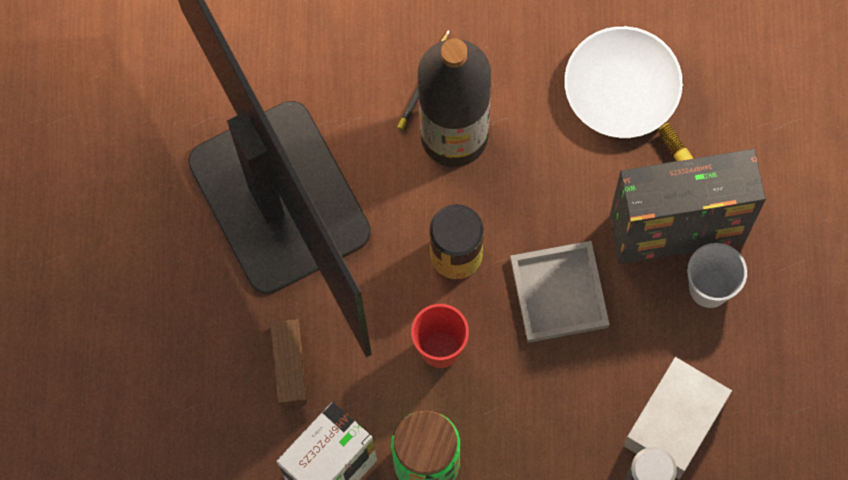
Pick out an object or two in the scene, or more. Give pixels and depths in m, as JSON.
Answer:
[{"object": "bowl", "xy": [623, 82], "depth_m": 2.832}, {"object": "jar", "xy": [426, 447], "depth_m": 2.567}]

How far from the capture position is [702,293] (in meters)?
2.674

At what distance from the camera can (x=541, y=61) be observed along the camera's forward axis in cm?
284.5

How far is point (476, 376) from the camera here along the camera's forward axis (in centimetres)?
273.6

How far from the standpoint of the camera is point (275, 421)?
2.724 meters

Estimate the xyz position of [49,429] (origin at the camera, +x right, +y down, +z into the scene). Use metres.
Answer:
(-0.467, 0.236, 2.726)

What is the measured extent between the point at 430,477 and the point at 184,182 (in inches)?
20.79

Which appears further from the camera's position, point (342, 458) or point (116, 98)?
point (116, 98)

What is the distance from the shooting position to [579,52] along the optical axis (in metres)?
2.815

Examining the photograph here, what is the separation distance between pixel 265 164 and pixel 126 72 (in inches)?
14.65

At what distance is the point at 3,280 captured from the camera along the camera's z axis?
2777mm

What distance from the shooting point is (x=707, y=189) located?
2.589m

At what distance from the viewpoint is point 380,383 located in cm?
273.5

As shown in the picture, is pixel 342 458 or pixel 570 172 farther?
pixel 570 172

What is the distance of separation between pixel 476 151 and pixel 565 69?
17.2cm

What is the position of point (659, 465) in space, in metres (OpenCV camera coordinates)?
(0.277, 0.265, 2.568)

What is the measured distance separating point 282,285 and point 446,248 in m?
0.237
